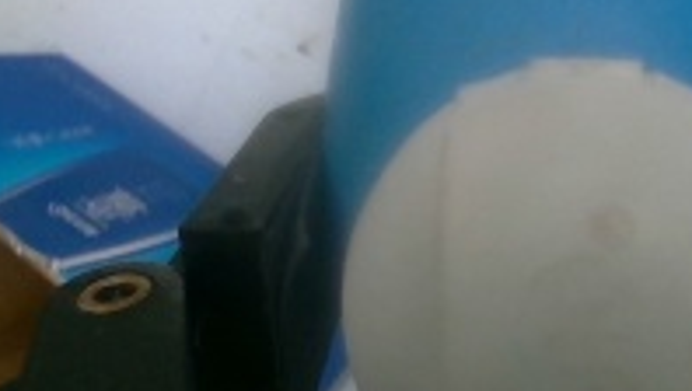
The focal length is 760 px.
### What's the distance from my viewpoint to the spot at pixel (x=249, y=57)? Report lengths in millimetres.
435

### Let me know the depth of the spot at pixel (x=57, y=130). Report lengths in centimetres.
39.3

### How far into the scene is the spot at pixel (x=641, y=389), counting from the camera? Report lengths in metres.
0.056

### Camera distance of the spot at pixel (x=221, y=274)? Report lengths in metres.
0.078

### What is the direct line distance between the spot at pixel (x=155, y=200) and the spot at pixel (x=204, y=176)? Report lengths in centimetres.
5.2

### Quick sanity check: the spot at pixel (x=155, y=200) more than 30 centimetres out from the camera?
Yep

